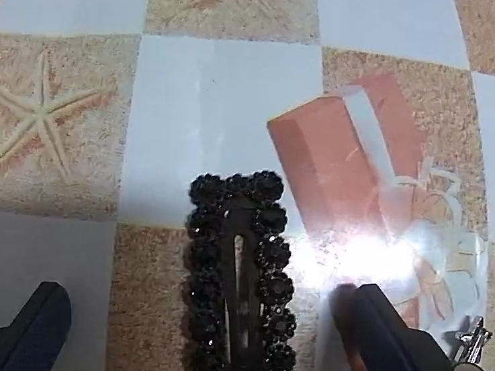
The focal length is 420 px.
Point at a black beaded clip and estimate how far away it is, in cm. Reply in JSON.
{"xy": [243, 325], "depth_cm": 11.3}
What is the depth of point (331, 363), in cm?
11.2
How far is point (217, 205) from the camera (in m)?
0.123
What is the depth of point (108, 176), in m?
0.126
